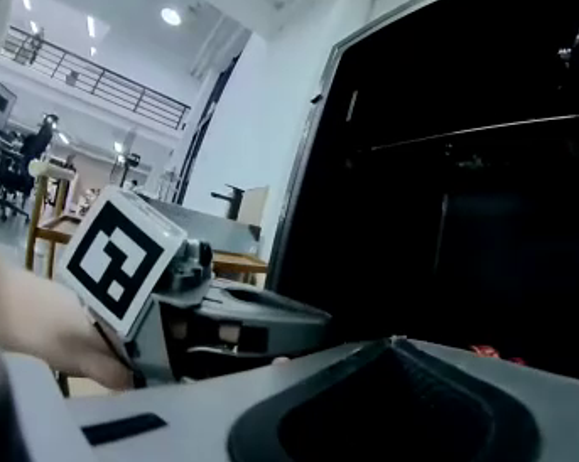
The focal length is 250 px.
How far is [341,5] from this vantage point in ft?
4.099

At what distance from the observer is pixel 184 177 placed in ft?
17.978

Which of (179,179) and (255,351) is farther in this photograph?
(179,179)

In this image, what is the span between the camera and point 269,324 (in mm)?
177

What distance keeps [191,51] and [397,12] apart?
7.270 metres

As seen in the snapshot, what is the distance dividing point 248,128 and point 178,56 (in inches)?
224.17

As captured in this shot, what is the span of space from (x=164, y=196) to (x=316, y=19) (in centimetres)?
492.7

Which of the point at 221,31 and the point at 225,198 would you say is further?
the point at 221,31

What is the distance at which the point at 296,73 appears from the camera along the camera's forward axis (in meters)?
1.381

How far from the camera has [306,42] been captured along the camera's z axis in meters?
1.437

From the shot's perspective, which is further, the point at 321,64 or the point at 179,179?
the point at 179,179

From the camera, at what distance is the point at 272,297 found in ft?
0.751

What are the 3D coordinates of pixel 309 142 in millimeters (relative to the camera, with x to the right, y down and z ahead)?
(20, -104, 297)

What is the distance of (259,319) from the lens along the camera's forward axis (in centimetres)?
17.6

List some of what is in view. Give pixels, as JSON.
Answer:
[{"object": "bottle", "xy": [490, 354]}]

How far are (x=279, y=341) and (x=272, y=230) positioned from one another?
94.4cm

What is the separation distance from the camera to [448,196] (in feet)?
1.354

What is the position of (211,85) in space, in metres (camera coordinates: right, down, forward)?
(-2.186, -3.615, 6.324)
